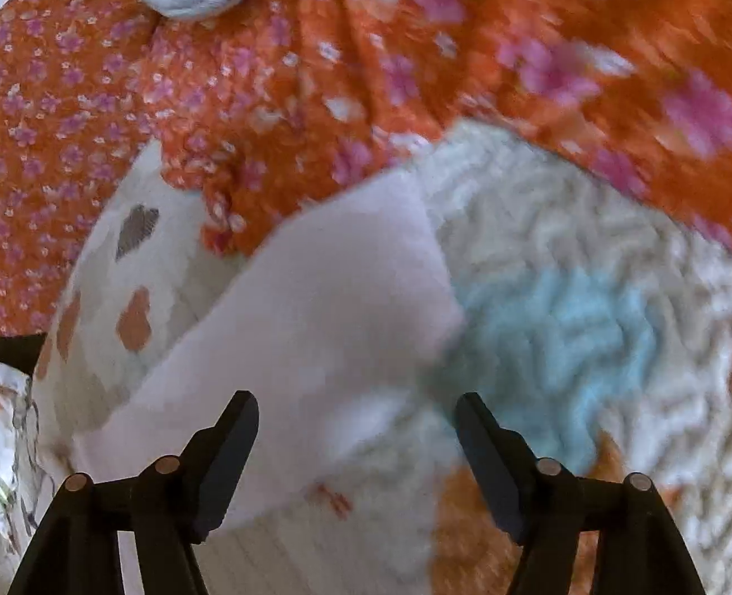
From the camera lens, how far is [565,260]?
0.401 ft

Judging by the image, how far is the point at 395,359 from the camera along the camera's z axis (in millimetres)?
145

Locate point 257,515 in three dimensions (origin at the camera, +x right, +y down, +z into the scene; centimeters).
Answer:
(-5.5, 11.3, 14.5)

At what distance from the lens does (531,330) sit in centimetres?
12.0

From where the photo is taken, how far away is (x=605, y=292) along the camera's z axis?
0.356 feet

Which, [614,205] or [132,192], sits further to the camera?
[132,192]

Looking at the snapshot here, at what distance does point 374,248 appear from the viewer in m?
0.171

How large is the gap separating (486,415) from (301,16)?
8.31 inches

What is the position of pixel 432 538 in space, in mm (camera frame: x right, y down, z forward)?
(26, 92, 106)

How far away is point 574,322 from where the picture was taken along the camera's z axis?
0.112 metres

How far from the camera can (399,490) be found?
0.121 m

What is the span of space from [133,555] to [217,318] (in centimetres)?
21.0

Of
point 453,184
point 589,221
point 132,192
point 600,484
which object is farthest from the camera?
point 132,192

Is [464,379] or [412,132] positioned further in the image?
[412,132]

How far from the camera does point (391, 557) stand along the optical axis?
4.30 inches

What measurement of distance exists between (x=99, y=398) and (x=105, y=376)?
2.3cm

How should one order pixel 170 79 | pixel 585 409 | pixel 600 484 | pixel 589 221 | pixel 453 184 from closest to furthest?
pixel 600 484
pixel 585 409
pixel 589 221
pixel 453 184
pixel 170 79

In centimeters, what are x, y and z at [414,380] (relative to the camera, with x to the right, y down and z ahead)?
(2.0, 3.4, 13.7)

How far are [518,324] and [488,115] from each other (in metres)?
0.099

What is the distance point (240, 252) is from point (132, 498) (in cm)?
17.6

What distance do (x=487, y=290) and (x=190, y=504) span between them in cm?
12.7

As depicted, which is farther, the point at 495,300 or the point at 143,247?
the point at 143,247

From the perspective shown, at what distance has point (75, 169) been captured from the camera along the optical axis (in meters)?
0.336
